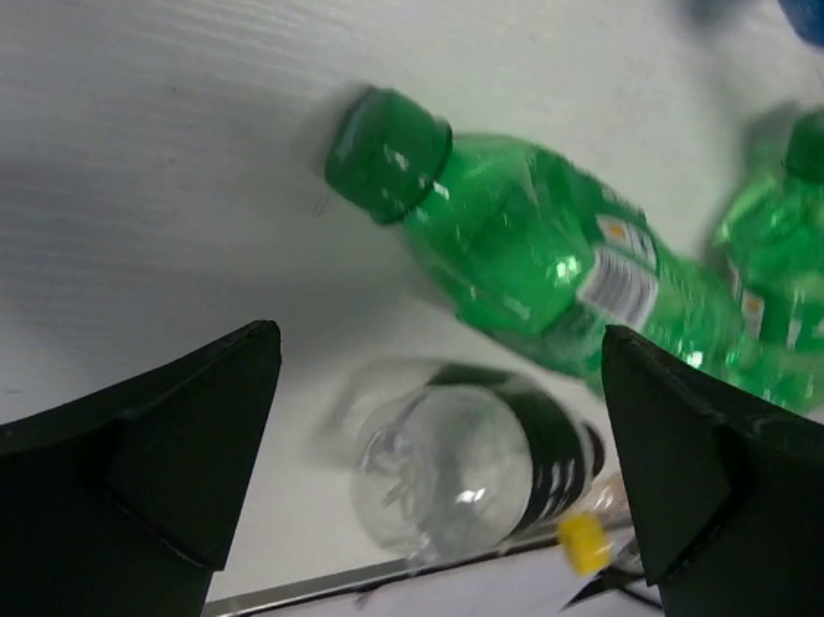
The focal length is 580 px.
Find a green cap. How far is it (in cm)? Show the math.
Location: (389, 153)
Opposite edges: (354, 203), (419, 105)
Apparent size = √((419 − 354)² + (203 − 105)²) = 118 px
Real size ≈ 3.0 cm
Distance from the camera = focal length × real size ÷ apparent size = 580 × 3.0 ÷ 118 = 14.7 cm
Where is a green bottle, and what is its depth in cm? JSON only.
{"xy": [804, 235], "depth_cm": 23.3}
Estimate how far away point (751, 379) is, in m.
0.273
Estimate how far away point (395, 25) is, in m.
0.149
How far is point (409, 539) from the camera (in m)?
0.195
